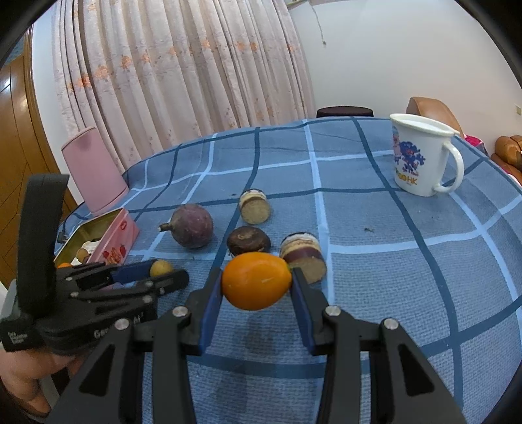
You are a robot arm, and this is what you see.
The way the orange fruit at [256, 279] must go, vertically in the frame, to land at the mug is up.
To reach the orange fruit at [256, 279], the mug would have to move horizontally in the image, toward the left.
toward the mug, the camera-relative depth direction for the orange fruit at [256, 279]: farther
